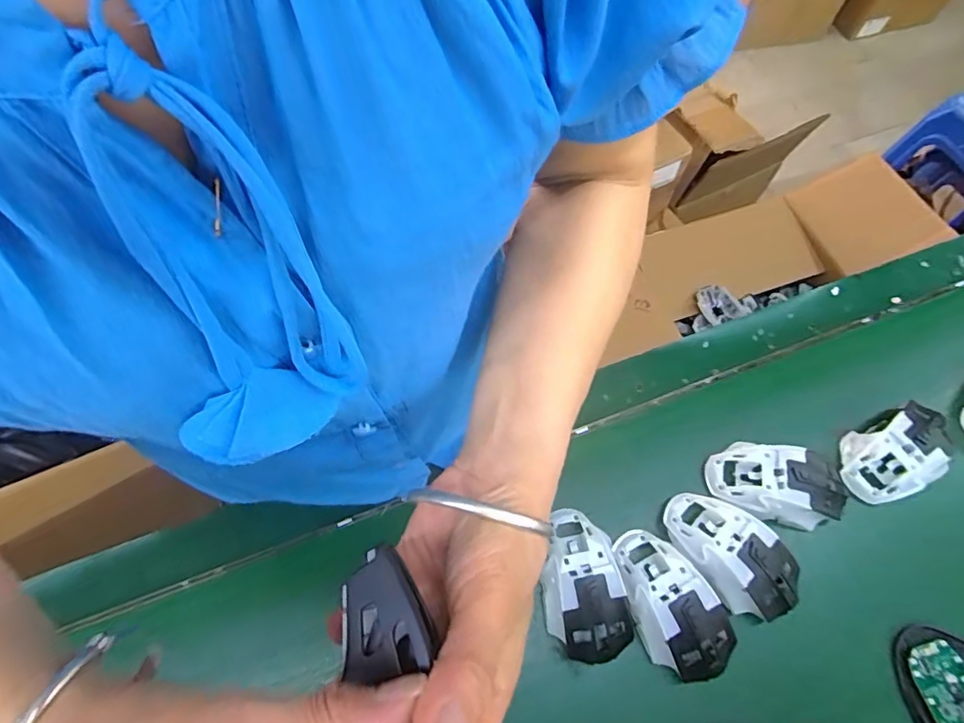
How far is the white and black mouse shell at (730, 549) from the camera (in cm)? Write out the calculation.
Opposite edges: (682, 493), (785, 614)
Real size ≈ 13.2 cm
Apparent size = √((785 − 682)² + (614 − 493)²) = 159 px
Focal length ≈ 530 px
Distance = focal length × real size / apparent size = 530 × 13.2 / 159 = 44.0 cm
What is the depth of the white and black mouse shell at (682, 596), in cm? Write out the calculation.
Opposite edges: (641, 529), (692, 682)
Real size ≈ 13.0 cm
Apparent size = √((692 − 641)² + (682 − 529)²) = 161 px
Distance = focal length × real size / apparent size = 530 × 13.0 / 161 = 42.8 cm
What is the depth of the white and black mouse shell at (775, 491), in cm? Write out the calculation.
Opposite edges: (704, 463), (846, 501)
Real size ≈ 12.9 cm
Apparent size = √((846 − 704)² + (501 − 463)²) = 147 px
Distance = focal length × real size / apparent size = 530 × 12.9 / 147 = 46.5 cm
